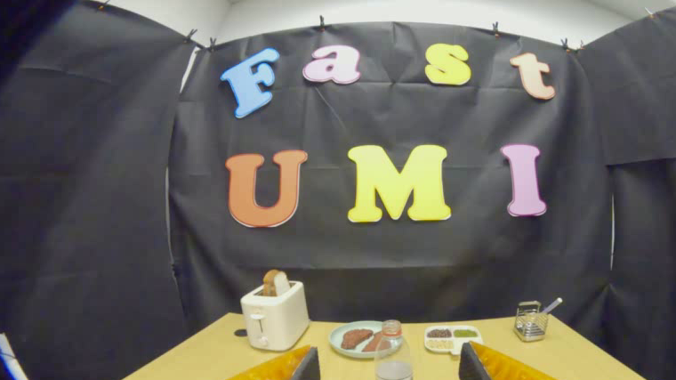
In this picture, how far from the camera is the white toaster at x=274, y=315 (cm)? The white toaster at x=274, y=315 sits about 64.8 centimetres away.
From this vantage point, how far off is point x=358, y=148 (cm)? Its depth is about 103.9 centimetres.
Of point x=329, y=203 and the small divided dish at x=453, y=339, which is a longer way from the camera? Point x=329, y=203 is further.
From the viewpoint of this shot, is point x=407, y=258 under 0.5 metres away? no
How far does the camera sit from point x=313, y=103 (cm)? Looks like 110.3 centimetres.
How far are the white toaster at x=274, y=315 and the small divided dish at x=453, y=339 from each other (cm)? It's about 47.9 centimetres.
